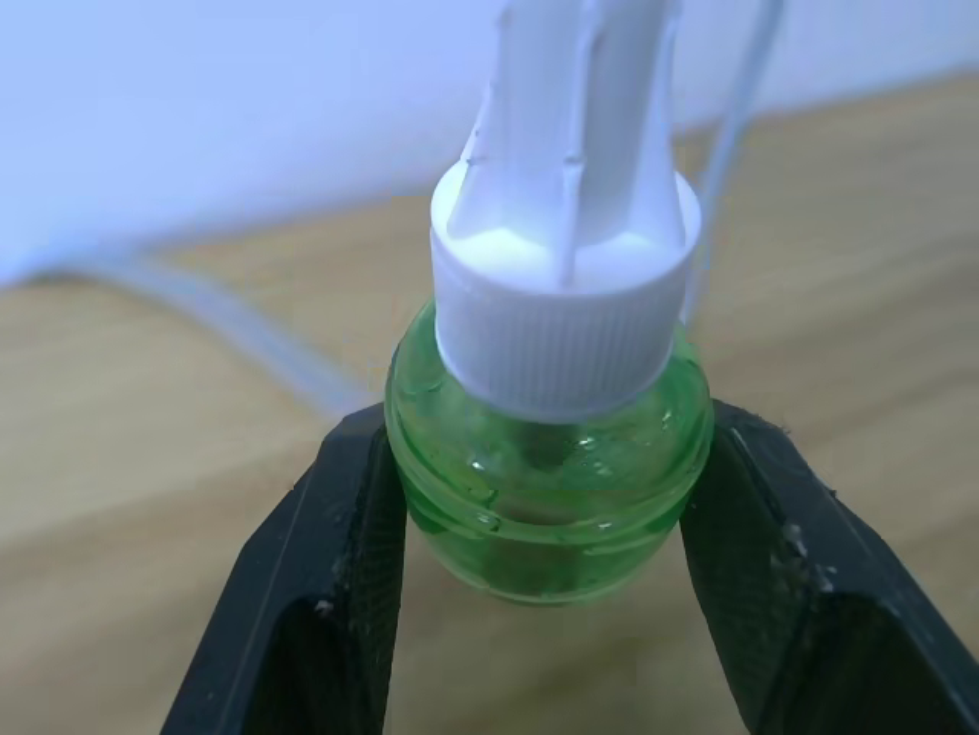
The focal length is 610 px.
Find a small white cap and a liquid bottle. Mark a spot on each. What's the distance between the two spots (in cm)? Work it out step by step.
Small white cap: at (583, 251), depth ≈ 5.6 cm
Liquid bottle: at (548, 414), depth ≈ 6.2 cm
Gap in the image plane ≈ 1.6 cm
Depth gap = 6.2 − 5.6 = 0.6 cm
Distance = √(gap in the image plane² + depth gap²) = √(1.6² + 0.6²) = 1.7 cm
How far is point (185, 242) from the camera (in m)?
0.226
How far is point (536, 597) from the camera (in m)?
0.078
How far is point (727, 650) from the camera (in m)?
0.071
